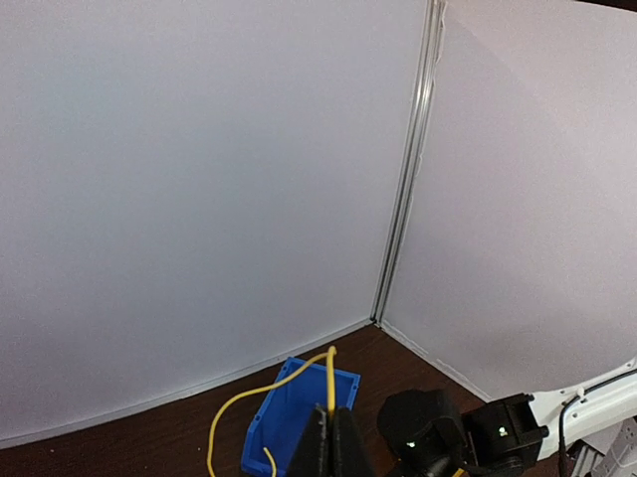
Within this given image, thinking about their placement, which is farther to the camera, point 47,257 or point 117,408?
point 117,408

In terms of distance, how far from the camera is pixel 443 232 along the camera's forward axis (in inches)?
32.42

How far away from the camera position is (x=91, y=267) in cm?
45.5

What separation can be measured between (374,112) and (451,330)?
58.9 cm

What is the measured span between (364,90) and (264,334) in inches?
23.74

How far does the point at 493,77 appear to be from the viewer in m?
0.639

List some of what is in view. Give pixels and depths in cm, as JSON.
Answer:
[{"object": "blue bin", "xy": [264, 437], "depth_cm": 53.9}]

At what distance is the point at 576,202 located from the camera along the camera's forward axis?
55.1 cm

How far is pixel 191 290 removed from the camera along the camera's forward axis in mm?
600

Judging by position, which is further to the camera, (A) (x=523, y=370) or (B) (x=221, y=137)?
(A) (x=523, y=370)

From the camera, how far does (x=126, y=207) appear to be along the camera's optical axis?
18.25 inches

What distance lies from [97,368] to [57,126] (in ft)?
1.437

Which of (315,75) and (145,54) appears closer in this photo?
(145,54)

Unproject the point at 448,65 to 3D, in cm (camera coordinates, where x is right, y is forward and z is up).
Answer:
(30.5, 72.0, 46.2)

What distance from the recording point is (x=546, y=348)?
0.632m

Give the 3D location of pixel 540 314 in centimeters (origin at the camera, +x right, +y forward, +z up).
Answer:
(48.2, 64.2, -14.8)

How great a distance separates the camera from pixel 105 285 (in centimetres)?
48.0

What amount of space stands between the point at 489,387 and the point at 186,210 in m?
0.822
